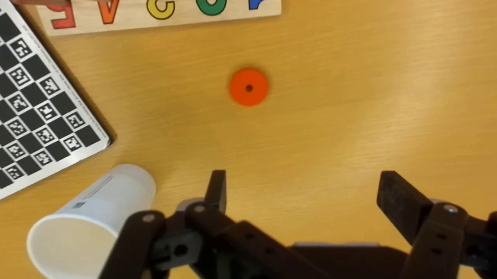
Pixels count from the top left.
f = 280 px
The orange circle near (249,86) appears at a camera distance of 27.9 cm.
The camera is separated from the chequered board near (52,134) by 30.3 cm.
The span of the orange circle near (249,86) from edge to edge is 3.6 cm.
The z-distance from the camera to the numbered peg board near (90,16) is 25.2 cm.
